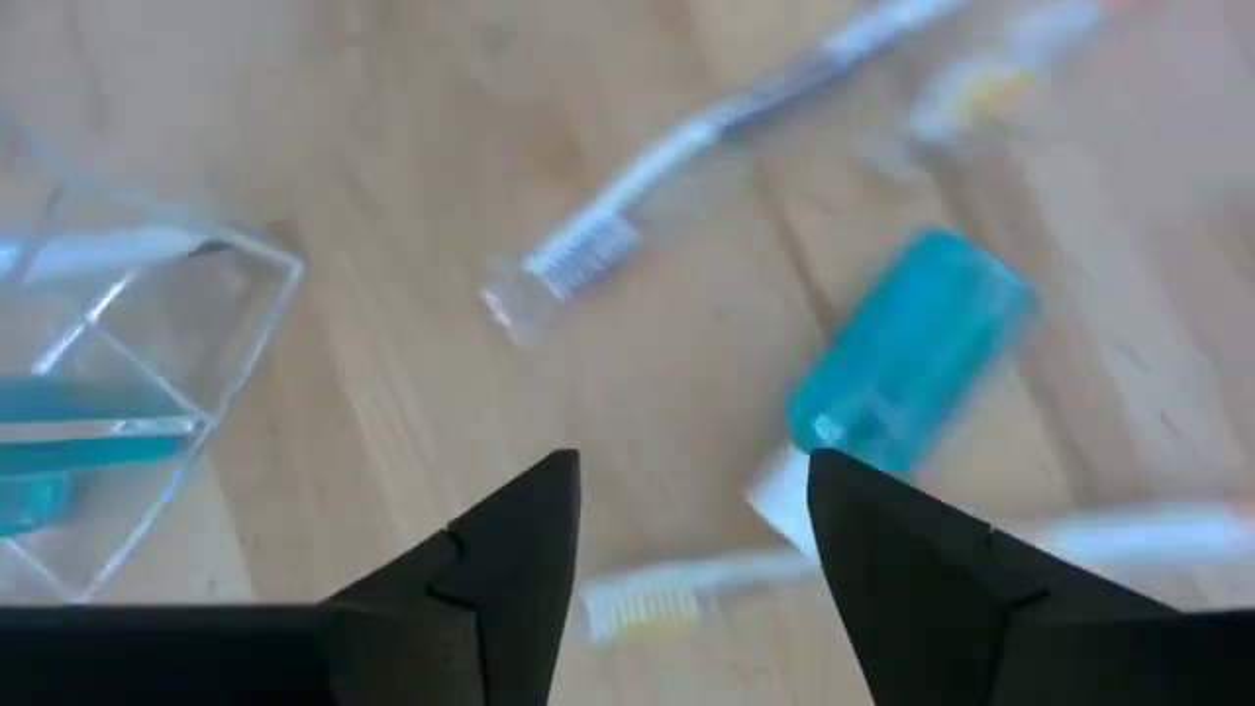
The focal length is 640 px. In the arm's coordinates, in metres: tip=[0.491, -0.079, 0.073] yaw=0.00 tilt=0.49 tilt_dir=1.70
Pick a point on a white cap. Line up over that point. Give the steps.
White cap: pixel (777, 493)
Where the gripper would land: (687, 461)
Offset right in the image: about 0.025 m
Offset up in the image: about -0.009 m
Image right, in the arm's axes = (cos(yaw), sin(yaw)) = (cos(0.00), sin(0.00)) = (1.000, 0.000)
Image up, in the arm's axes = (-sin(yaw), cos(yaw)) = (0.000, 1.000)
Move = offset right * image right + offset up * image up = 0.025 * (1.000, 0.000) + (-0.009) * (0.000, 1.000) = (0.025, -0.009) m
Target = tip + move = (0.491, -0.079) + (0.025, -0.009) = (0.516, -0.088) m
Distance to move = sqrt(0.025^2 + (-0.009)^2) = 0.027 m
Lined up before moving (within 0.02 m)? 0.027 >= 0.02, so no
